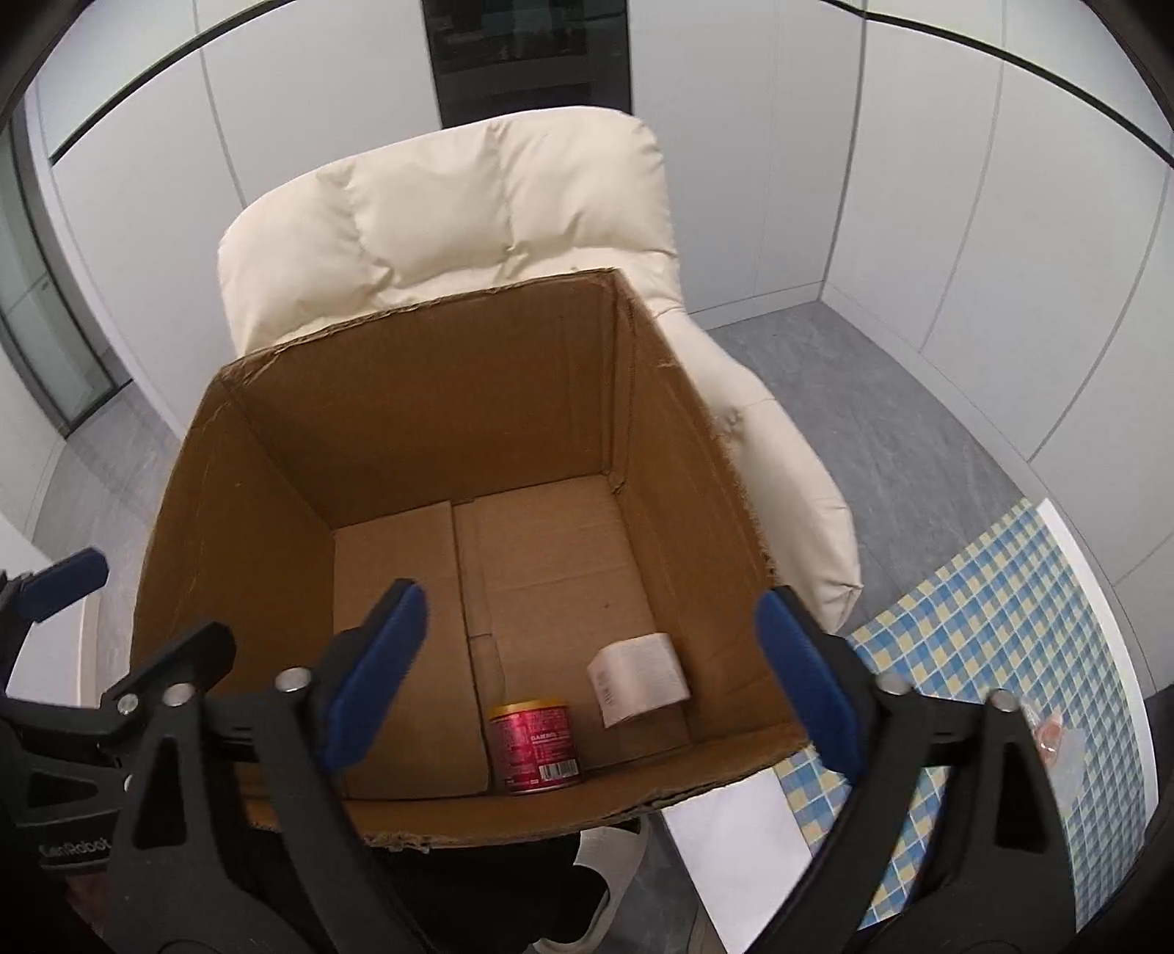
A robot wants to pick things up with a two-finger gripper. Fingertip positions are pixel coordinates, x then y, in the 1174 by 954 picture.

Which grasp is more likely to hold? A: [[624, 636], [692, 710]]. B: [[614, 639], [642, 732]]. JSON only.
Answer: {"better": "B", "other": "blocked"}

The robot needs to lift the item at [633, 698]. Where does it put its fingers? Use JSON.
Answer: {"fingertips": [[615, 638], [644, 732]]}

